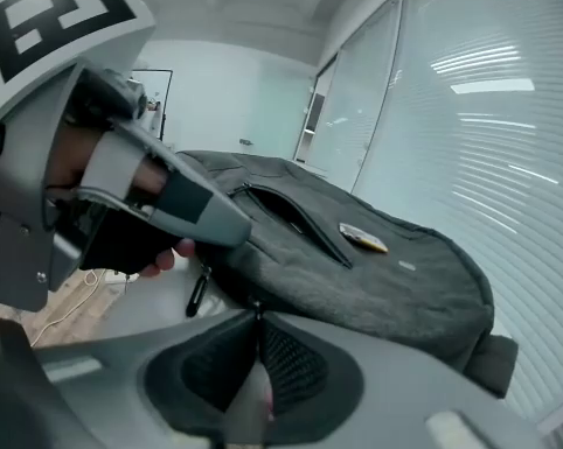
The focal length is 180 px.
(1) i need the depth for the point at [249, 248]
[A] 1.3ft [B] 0.4ft [C] 0.8ft
Solution: B
(2) Say the depth of the point at [185, 118].
[A] 14.3ft [B] 7.9ft
Solution: B
(3) What's the range from the camera to the point at [390, 268]?
[A] 3.2ft [B] 0.6ft [C] 1.9ft [D] 1.1ft
Solution: B
(4) Would you say the point at [183, 76] sits under 5ft away from the camera?
[A] No [B] Yes
Solution: A
(5) How far into the scene is the point at [339, 145], counting from the camera?
[A] 2.1ft [B] 4.1ft
Solution: B
(6) For this image, determine the depth of the point at [313, 118].
[A] 8.5ft [B] 4.3ft
Solution: A
(7) Please compute the straight-line distance between the point at [313, 118] and the point at [183, 76].
[A] 15.8ft [B] 33.5ft [C] 7.4ft
Solution: C
